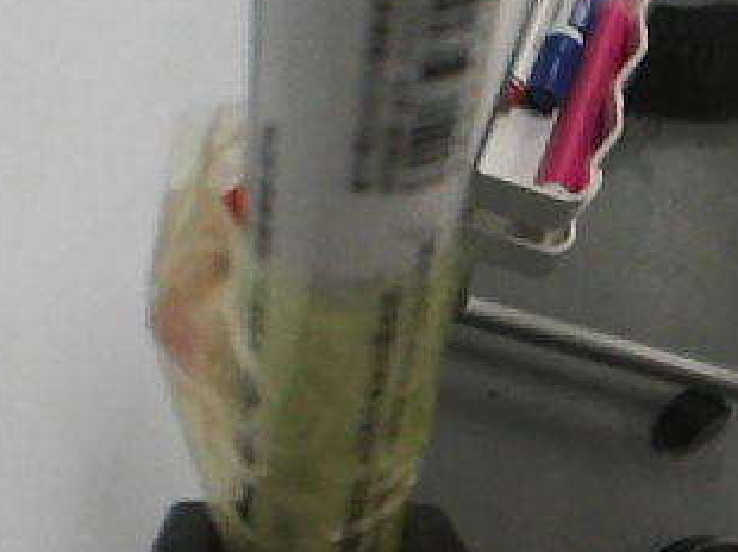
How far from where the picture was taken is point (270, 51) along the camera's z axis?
0.079 m

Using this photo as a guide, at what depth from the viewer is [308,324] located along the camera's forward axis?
91mm

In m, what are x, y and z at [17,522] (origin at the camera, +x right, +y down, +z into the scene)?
(-0.062, 0.043, 0.205)

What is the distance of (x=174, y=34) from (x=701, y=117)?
1247mm

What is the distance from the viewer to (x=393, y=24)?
7.3 cm

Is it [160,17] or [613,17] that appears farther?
[613,17]

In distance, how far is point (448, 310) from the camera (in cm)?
9.7

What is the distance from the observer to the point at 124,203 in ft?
0.748

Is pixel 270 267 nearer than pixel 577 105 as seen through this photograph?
Yes

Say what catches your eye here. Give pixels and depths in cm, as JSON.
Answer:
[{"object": "dark shoe", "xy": [724, 58], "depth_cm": 139.0}, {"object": "marker", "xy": [355, 215], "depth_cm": 8.4}, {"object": "white pen tray", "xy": [584, 24], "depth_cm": 52.0}]

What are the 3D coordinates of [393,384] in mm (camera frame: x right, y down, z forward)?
(2, 9, 95)

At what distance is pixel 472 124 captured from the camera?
82mm

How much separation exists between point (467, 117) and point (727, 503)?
3.876ft

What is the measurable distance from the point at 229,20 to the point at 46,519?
0.367ft

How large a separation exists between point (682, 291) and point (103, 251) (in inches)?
45.09

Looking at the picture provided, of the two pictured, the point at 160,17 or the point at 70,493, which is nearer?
the point at 70,493

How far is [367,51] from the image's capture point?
7.5 cm

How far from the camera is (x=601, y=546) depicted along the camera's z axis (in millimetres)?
1153
